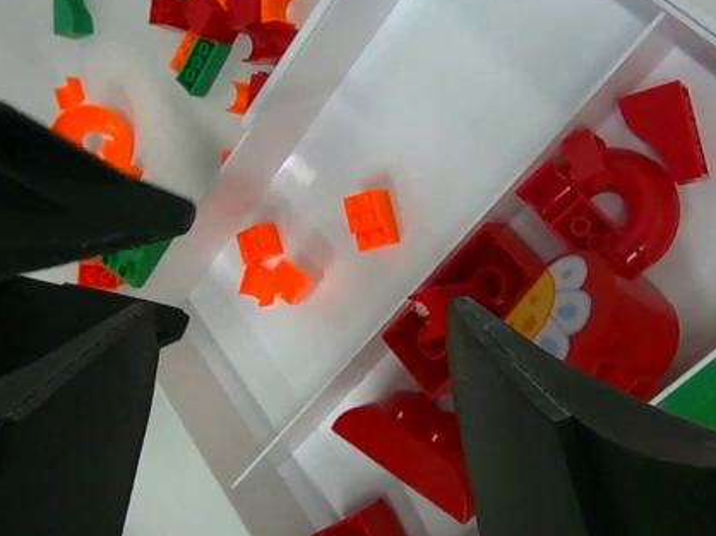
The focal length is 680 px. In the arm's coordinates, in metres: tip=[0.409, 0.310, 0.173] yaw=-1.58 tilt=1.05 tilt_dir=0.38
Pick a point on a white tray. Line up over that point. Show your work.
White tray: pixel (477, 35)
Going straight down, the gripper lands at: (510, 292)
Error right in the picture ≈ -0.009 m
Error up in the picture ≈ 0.102 m
Picture right, in the arm's axes = (cos(yaw), sin(yaw)) = (cos(-1.58), sin(-1.58)) = (-0.009, -1.000)
Picture up, in the arm's axes = (-sin(yaw), cos(yaw)) = (1.000, -0.009)
Move = error right * picture right + error up * picture up = -0.009 * (-0.009, -1.000) + 0.102 * (1.000, -0.009) = (0.102, 0.008) m
Target = tip + move = (0.409, 0.310) + (0.102, 0.008) = (0.511, 0.318) m
Distance to move = sqrt(0.102^2 + 0.008^2) = 0.102 m
Lined up before moving (within 0.02 m)? 0.102 >= 0.02, so no
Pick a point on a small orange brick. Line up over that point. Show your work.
Small orange brick: pixel (369, 209)
Going straight down, the gripper lands at: (510, 292)
Error right in the picture ≈ -0.056 m
Error up in the picture ≈ 0.034 m
Picture right, in the arm's axes = (cos(yaw), sin(yaw)) = (cos(-1.58), sin(-1.58)) = (-0.009, -1.000)
Picture up, in the arm's axes = (-sin(yaw), cos(yaw)) = (1.000, -0.009)
Move = error right * picture right + error up * picture up = -0.056 * (-0.009, -1.000) + 0.034 * (1.000, -0.009) = (0.035, 0.056) m
Target = tip + move = (0.409, 0.310) + (0.035, 0.056) = (0.444, 0.366) m
Distance to move = sqrt(0.035^2 + 0.056^2) = 0.066 m
Lined up before moving (within 0.02 m)? 0.066 >= 0.02, so no
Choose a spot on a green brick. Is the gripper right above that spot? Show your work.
Green brick: pixel (209, 55)
Going straight down, the gripper lands at: (510, 292)
Error right in the picture ≈ -0.152 m
Error up in the picture ≈ 0.120 m
Picture right, in the arm's axes = (cos(yaw), sin(yaw)) = (cos(-1.58), sin(-1.58)) = (-0.009, -1.000)
Picture up, in the arm's axes = (-sin(yaw), cos(yaw)) = (1.000, -0.009)
Move = error right * picture right + error up * picture up = -0.152 * (-0.009, -1.000) + 0.120 * (1.000, -0.009) = (0.121, 0.151) m
Target = tip + move = (0.409, 0.310) + (0.121, 0.151) = (0.530, 0.461) m
Distance to move = sqrt(0.121^2 + 0.151^2) = 0.193 m
Lined up (within 0.02 m)? 0.193 >= 0.02, so no
